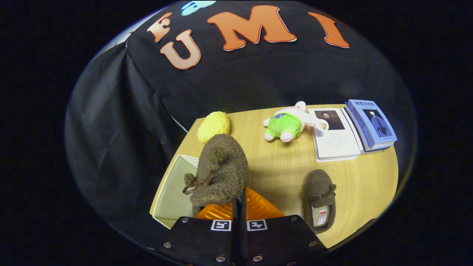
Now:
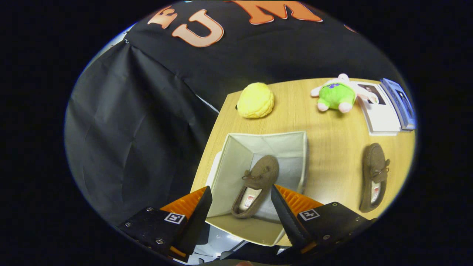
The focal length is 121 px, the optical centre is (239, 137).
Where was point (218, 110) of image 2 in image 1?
[187, 132]
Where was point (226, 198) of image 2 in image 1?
[176, 205]
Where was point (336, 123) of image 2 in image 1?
[281, 151]
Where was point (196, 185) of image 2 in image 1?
[156, 196]
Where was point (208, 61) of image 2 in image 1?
[184, 85]
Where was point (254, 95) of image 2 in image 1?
[211, 123]
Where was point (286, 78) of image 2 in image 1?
[249, 107]
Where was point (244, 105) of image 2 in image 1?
[201, 132]
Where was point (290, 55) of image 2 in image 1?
[254, 86]
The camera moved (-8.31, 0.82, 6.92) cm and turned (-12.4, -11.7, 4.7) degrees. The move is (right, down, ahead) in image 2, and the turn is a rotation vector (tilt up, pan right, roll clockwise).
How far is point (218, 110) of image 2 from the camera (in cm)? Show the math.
In image 1: (187, 132)
Lens distortion: too large to triangulate
Estimated depth ≈ 103.1 cm
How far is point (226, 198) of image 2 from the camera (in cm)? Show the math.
In image 1: (176, 205)
Lens distortion: too large to triangulate
Estimated depth ≈ 27.9 cm
